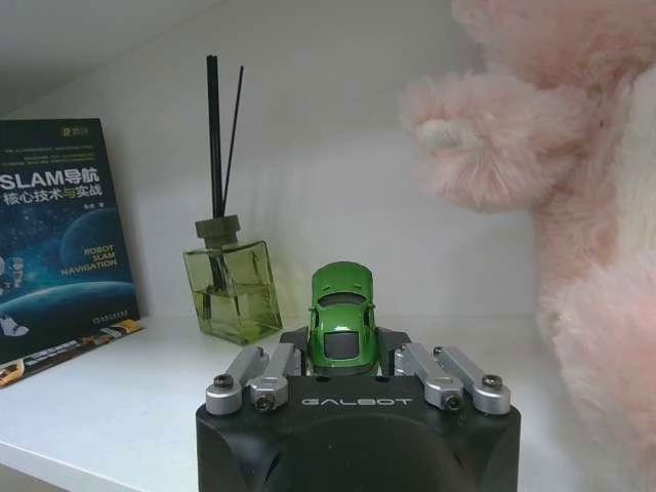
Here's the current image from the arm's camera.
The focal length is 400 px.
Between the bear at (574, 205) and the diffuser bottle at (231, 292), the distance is 0.254 m.
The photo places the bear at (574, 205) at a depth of 0.159 m.
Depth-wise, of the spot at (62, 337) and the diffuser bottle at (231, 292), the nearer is the diffuser bottle at (231, 292).
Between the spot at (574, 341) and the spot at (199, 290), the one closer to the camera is the spot at (574, 341).
